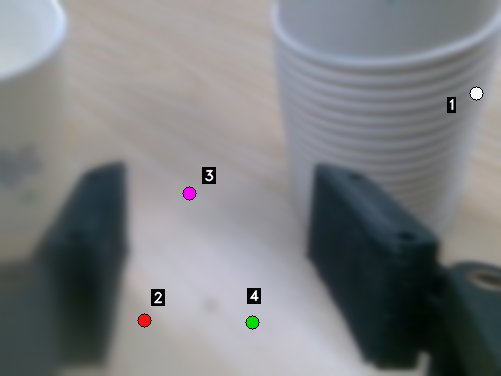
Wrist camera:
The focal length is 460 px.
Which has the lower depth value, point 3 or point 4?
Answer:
Weighing point 3 against point 4 for camera distance, the nearer is point 4.
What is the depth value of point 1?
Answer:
The camera depth at point 1 is 156 millimetres.
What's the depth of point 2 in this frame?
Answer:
Measured from the camera, point 2 is 203 millimetres away.
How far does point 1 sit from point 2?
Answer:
A string stretched from point 2 to point 1 would measure 155 millimetres.
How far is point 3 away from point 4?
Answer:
Taking depth into account, point 3 and point 4 are 81 millimetres apart.
